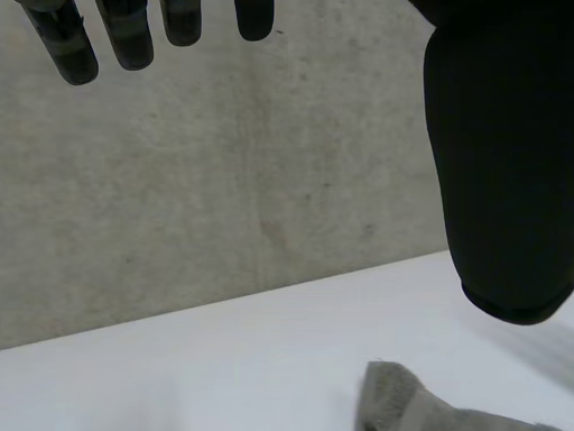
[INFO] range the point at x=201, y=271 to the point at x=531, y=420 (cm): 49.2
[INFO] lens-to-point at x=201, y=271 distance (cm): 72.9
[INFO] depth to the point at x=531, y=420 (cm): 42.5
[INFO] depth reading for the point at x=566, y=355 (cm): 51.9
